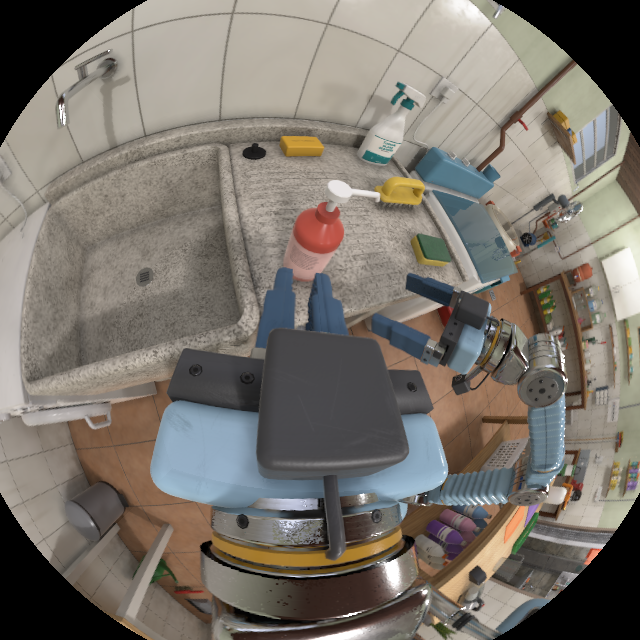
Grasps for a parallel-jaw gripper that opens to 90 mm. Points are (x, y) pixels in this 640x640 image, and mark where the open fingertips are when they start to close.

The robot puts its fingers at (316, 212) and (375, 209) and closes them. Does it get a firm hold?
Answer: Yes

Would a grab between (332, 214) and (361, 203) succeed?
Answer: No

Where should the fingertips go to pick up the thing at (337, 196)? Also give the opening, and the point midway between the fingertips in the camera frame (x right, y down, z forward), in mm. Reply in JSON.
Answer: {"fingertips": [[315, 208], [371, 204]], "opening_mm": 81, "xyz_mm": [30, -134, 232]}

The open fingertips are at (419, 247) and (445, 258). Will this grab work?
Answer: No

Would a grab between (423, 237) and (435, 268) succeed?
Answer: Yes

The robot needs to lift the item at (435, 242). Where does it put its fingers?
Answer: [[412, 235], [426, 268]]

